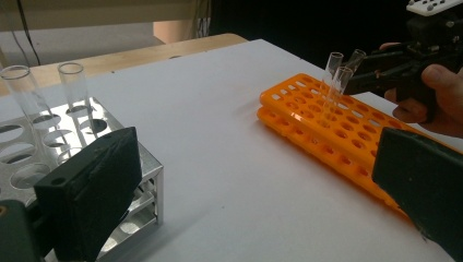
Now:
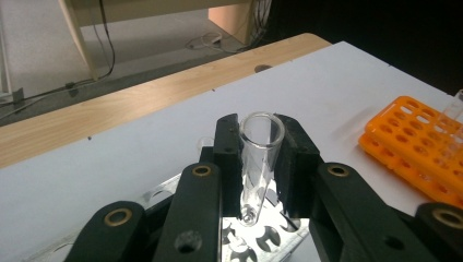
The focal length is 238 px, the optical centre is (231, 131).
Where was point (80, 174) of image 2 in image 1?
out of view
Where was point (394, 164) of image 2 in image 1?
[288, 131]
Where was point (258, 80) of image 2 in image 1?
[165, 65]
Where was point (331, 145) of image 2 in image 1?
[232, 121]
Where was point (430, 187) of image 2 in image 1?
[319, 149]
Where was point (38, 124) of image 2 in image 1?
out of view
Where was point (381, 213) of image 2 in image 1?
on the gripper
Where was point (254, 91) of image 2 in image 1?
[160, 74]
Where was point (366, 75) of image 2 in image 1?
[277, 65]
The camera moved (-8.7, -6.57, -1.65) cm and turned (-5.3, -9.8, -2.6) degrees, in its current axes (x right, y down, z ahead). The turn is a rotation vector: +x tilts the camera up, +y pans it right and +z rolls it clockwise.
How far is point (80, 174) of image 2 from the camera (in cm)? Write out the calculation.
Match in image 1: out of view, so can't triangulate
Estimated depth ≈ 27.6 cm
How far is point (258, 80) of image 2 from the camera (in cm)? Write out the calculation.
Match in image 1: (165, 65)
Lens distortion: small
Without the rotation = (165, 65) rotated by (5.3, 9.8, 2.6) degrees = (209, 41)
Shift in x = 209 - 258 = -49 px
Pixels from centre = 209 - 231 = -22 px
Depth = (focal length · move right - pixels from centre · move ahead) / shift = (238 · (-8.7) - (-22) · (-1.65)) / (-49) = (-2070.6 - 36.3) / (-49) = -2106.9 / (-49) = 43.0 cm
